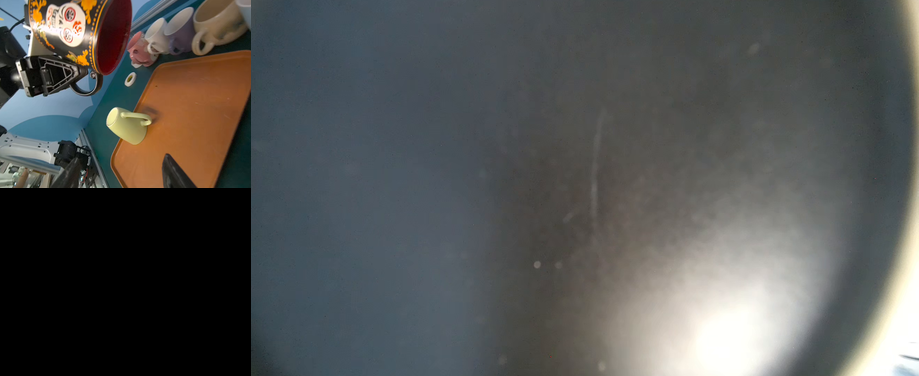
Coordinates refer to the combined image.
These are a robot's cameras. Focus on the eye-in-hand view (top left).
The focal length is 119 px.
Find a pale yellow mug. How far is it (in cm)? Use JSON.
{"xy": [127, 125], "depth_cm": 32.8}
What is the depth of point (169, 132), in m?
0.290
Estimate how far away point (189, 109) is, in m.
0.280
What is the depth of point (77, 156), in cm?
47.4
